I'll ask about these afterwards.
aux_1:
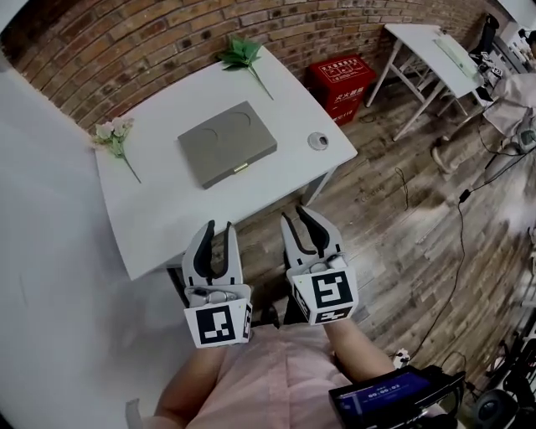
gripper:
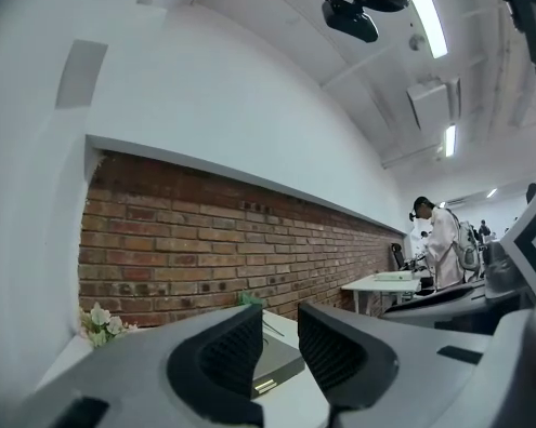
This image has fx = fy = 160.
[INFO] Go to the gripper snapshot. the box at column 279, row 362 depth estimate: 265 millimeters.
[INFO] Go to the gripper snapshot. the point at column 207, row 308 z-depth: 629 millimeters.
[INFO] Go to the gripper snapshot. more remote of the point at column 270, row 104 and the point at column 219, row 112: The point at column 270, row 104.
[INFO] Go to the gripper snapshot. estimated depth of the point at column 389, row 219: 2343 millimeters.
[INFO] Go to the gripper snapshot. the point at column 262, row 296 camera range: 805 millimeters.
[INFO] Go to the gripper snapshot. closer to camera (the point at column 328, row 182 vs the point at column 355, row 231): The point at column 328, row 182.
